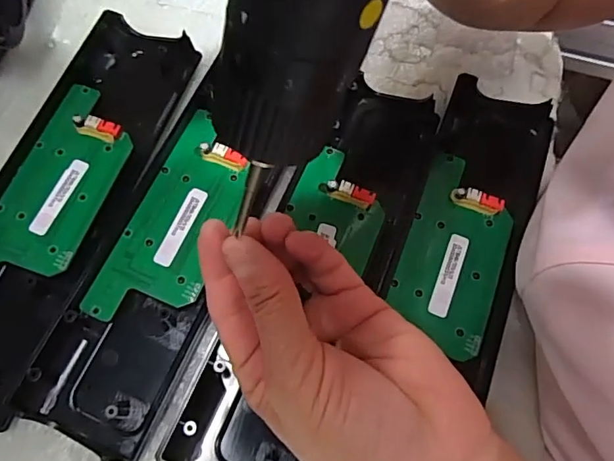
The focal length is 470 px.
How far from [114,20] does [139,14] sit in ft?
0.08

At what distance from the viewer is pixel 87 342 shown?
24.1cm

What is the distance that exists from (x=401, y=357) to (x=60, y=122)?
0.783 ft

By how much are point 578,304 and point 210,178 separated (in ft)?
0.63

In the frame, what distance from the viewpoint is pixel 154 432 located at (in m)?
0.23

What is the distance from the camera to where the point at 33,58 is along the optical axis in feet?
1.01

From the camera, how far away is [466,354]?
254 millimetres

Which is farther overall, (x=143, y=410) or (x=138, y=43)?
(x=138, y=43)

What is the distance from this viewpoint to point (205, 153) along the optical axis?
278 millimetres

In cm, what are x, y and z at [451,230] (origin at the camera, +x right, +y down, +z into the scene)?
(8.3, 0.0, 27.9)

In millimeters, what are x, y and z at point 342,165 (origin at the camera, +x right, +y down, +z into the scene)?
(21, -39, 289)

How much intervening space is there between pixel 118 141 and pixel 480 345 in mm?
235

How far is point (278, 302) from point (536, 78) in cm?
27.7

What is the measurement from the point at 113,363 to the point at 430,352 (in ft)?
0.53

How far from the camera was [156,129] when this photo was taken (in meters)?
0.29

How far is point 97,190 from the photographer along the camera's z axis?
265mm

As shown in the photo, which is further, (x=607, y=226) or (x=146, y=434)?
(x=146, y=434)

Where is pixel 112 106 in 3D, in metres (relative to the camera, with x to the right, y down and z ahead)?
(-0.123, -0.078, 0.291)

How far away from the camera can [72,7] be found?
32.4cm

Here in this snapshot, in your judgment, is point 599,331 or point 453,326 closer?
point 599,331

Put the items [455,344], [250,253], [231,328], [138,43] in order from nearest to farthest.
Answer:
[250,253] < [231,328] < [455,344] < [138,43]

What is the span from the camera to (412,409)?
16.0 centimetres

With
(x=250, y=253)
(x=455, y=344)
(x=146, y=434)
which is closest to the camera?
(x=250, y=253)
